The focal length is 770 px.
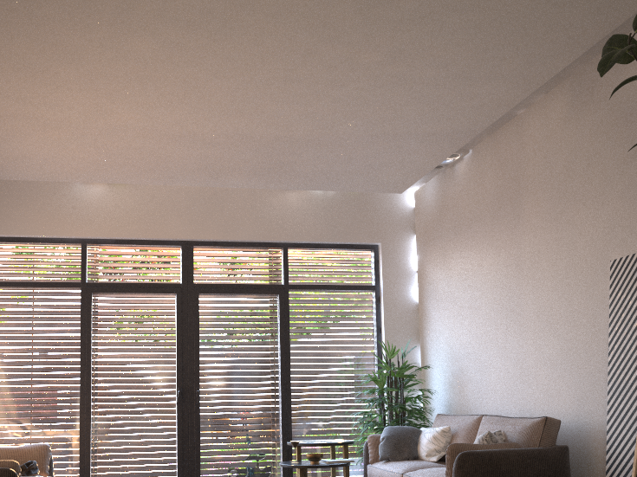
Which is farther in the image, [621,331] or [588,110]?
[588,110]

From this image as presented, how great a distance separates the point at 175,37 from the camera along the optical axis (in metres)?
5.08

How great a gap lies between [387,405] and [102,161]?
4.16 metres

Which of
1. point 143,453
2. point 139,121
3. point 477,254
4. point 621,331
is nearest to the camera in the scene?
point 621,331

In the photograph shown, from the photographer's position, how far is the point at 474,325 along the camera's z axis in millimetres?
7668

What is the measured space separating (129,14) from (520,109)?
11.8 feet

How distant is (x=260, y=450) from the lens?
850 centimetres

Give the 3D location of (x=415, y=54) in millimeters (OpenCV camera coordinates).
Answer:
(663, -1253, 5467)

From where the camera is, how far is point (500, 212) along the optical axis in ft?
23.8

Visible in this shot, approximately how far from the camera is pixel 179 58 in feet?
17.6

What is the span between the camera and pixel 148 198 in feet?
28.3

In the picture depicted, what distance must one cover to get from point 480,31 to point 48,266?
5401mm

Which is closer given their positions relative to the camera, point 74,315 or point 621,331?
point 621,331

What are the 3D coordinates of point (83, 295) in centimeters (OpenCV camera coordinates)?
(-258, 63, 833)

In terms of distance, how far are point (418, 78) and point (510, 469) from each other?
294 centimetres

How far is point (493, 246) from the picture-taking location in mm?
7352

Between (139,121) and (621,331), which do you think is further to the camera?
(139,121)

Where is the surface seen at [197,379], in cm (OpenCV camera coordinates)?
(-136, 158, 843)

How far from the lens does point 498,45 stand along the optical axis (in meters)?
5.38

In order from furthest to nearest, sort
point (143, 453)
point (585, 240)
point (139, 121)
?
point (143, 453), point (139, 121), point (585, 240)

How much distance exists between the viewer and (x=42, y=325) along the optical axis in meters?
8.23

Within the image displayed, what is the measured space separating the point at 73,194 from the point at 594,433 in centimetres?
582

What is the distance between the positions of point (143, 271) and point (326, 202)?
228 cm
